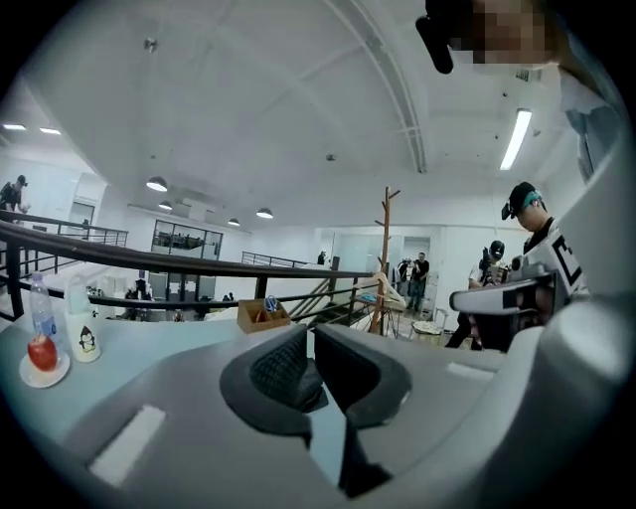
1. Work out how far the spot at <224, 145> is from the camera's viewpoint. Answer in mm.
Approximately 2926 mm.
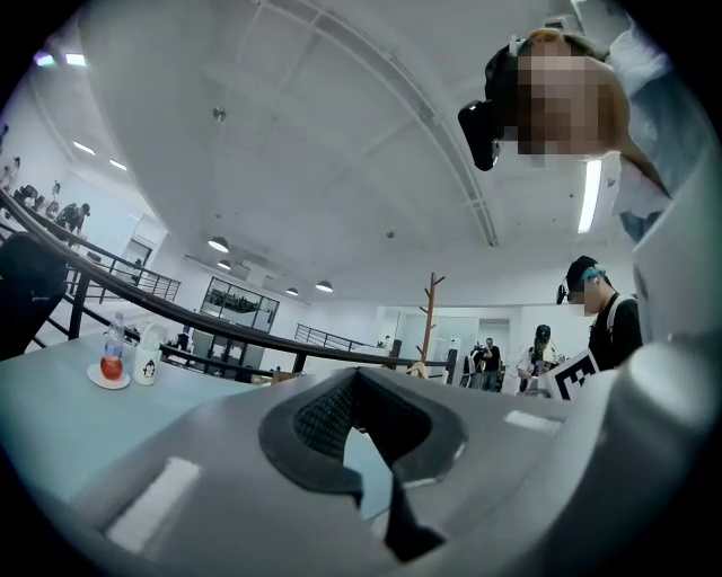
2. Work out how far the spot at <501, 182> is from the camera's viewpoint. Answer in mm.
Approximately 1832 mm.
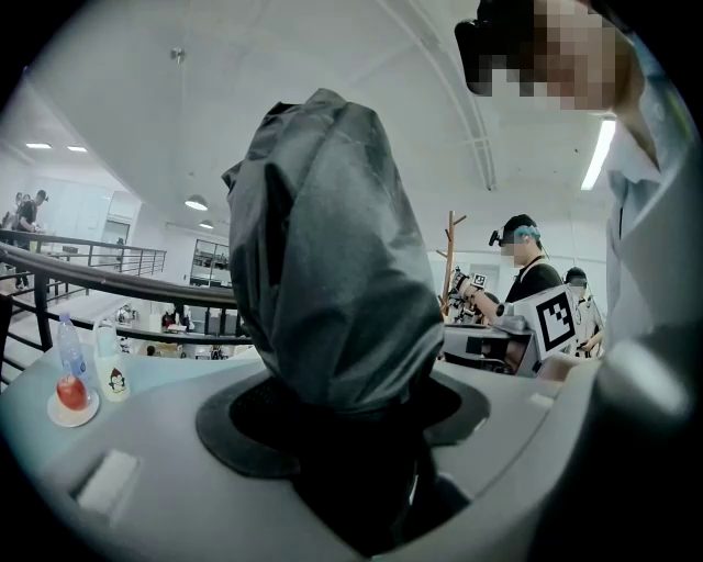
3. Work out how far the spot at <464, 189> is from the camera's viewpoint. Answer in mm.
Approximately 2852 mm.
